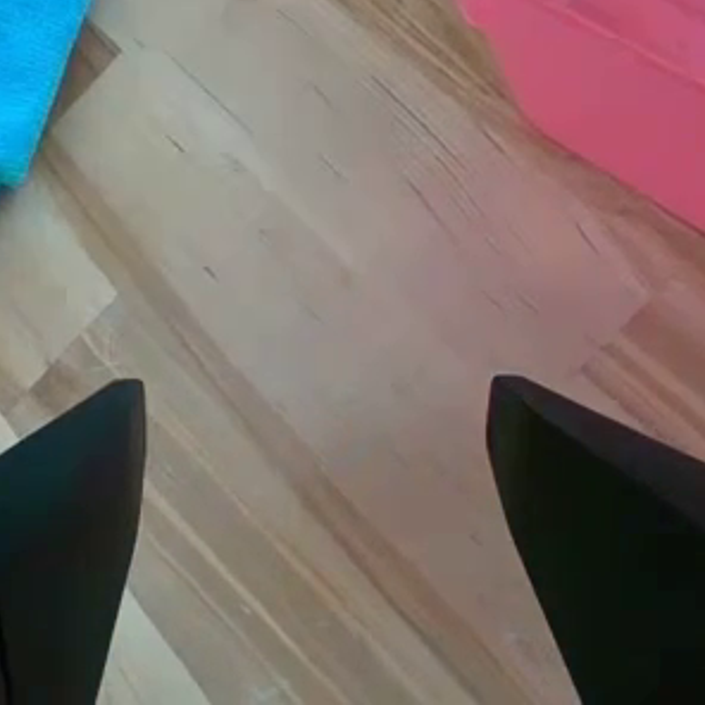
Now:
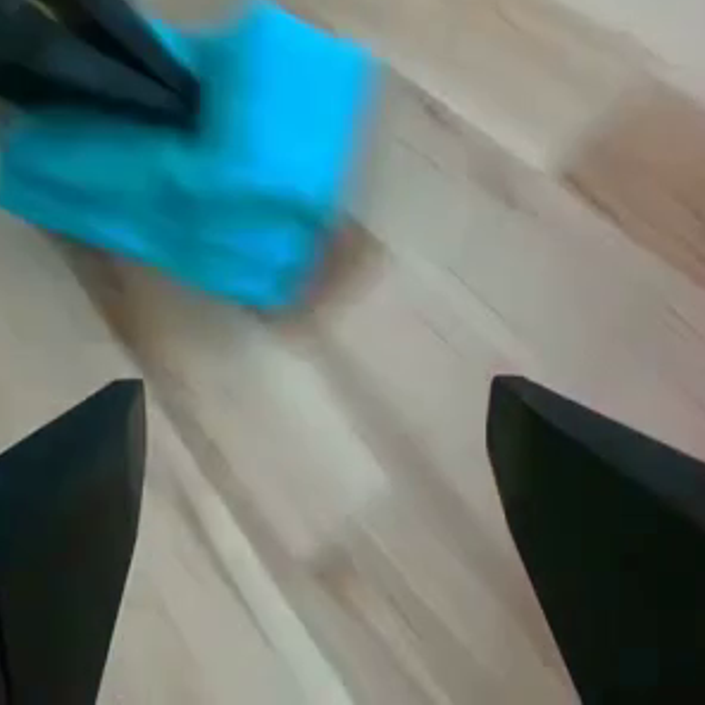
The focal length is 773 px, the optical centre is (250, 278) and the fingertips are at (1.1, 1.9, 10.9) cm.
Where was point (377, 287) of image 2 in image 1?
[113, 95]
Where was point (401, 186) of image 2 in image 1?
out of view
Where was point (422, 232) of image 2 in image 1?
[159, 30]
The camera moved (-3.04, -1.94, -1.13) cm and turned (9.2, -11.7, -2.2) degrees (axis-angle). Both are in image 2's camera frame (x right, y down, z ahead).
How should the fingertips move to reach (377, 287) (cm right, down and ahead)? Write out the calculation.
Match in image 1: (113, 95)
Lens distortion: small
Corrected for the turn = (113, 95) rotated by (-9.2, 11.7, 2.2) degrees = (278, 222)
Parallax in x = 278 - 377 = -99 px
Pixels from centre = 278 - 250 = 28 px
Depth = (focal length * move right - pixels from centre * move ahead) / parallax = (773 * (-3.04) - 28 * (-1.13)) / (-99) = (-2349.92 - (-31.64)) / (-99) = -2318.28 / (-99) = 23.4 cm
Right of the camera = (x - centre x) * depth / focal length = (377 - 250) * 23.4 / 773 = 3.8 cm
Down from the camera = (y - centre y) * depth / focal length = (287 - 278) * 23.4 / 773 = 0.3 cm
From the fingertips = (right, down, depth) - fingertips = (3.8, 0.3, 23.4) - (1.1, 1.9, 10.9) = (2.7, -1.6, 12.5) cm
If I closed now, would that point be between the fingertips? no
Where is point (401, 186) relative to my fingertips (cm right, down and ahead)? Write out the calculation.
Match in image 1: out of view, so can't triangulate
Depth: about 23.8 cm
Right of the camera = (x - centre x) * depth / focal length = (401 - 250) * 23.8 / 773 = 4.6 cm
Down from the camera = (y - centre y) * depth / focal length = (186 - 278) * 23.8 / 773 = -2.8 cm
From the fingertips = (right, down, depth) - fingertips = (4.6, -2.8, 23.8) - (1.1, 1.9, 10.9) = (3.5, -4.7, 12.9) cm
If I closed now, would that point be between the fingertips? no
